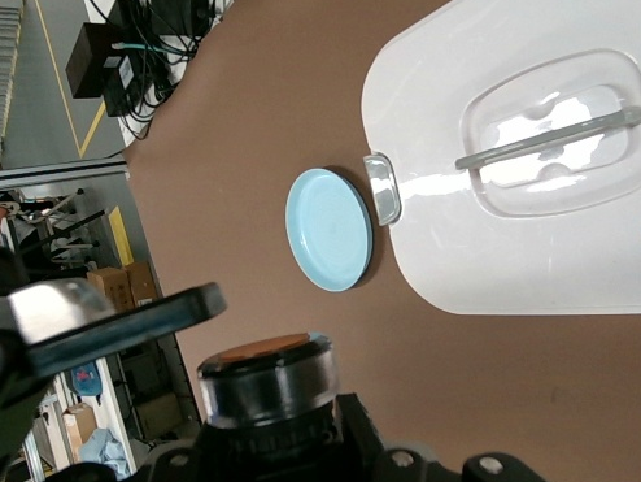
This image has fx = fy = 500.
the spot at 133,96 vs the spot at 345,100 farther	spot at 133,96
the spot at 365,114 to the spot at 485,52 dist (cm)	13
the spot at 156,261 range from camera (cm)	133
the spot at 365,114 depth value (cm)	45
